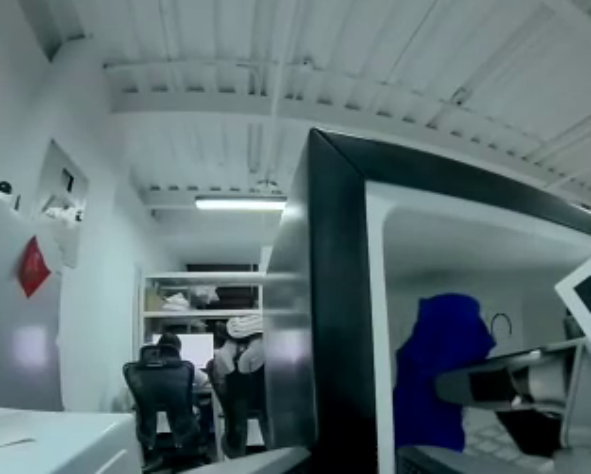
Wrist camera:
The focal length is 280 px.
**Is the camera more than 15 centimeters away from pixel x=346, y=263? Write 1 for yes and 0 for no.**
0

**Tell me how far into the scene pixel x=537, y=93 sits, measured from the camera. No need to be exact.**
176 centimeters

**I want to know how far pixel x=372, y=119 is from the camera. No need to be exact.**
235 centimeters

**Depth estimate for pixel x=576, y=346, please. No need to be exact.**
9 centimeters

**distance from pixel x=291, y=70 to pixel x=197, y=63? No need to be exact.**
65 centimeters

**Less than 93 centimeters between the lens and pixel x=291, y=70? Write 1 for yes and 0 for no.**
0

